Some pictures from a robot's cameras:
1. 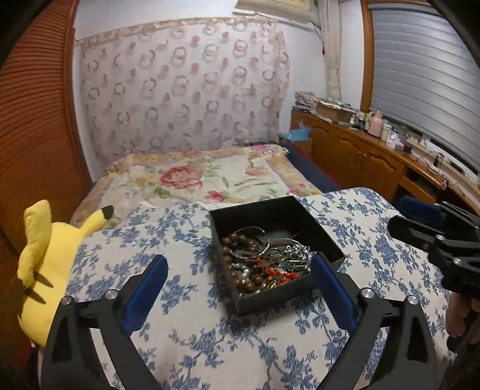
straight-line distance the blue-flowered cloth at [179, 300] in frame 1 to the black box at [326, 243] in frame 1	7.5 in.
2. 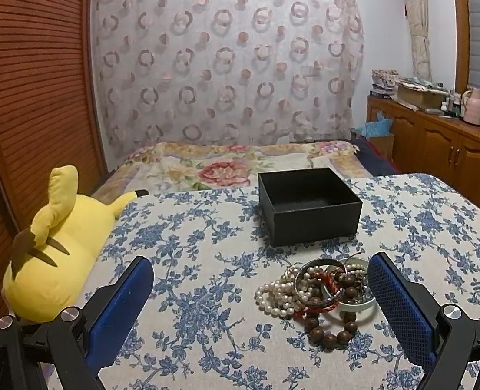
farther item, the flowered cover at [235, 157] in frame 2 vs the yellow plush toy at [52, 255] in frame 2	The flowered cover.
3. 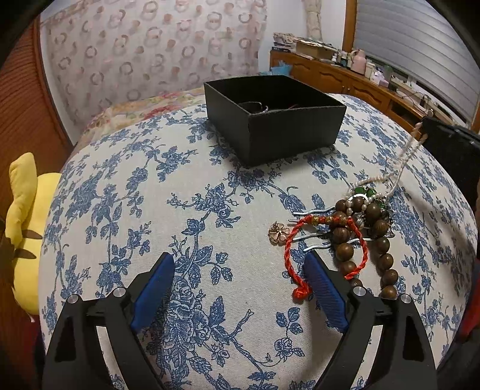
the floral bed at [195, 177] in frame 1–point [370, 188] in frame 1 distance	51.5 in.
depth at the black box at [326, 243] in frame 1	8.1 in.
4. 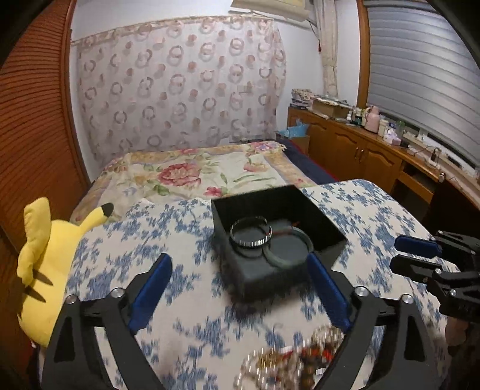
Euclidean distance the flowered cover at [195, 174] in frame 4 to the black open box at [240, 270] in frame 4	36.2 in.
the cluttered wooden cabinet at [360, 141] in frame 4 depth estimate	47.3 in.
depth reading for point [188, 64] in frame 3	57.2 in.
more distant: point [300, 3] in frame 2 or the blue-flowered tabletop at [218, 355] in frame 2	Point [300, 3] in frame 2.
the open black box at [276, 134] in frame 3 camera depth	6.2 in.
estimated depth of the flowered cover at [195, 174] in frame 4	39.8 in.
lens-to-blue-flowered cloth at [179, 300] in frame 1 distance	7.6 in.
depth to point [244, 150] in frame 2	60.5 in.
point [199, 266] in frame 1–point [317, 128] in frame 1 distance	73.7 in.
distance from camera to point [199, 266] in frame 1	9.2 in.
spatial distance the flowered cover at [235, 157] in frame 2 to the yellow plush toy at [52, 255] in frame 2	43.8 in.
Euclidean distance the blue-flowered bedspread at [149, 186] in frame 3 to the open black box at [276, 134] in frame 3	5.1 in.
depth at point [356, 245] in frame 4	9.7 in.
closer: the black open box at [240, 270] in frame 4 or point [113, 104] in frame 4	The black open box at [240, 270] in frame 4.
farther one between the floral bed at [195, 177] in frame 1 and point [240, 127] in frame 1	Point [240, 127] in frame 1.
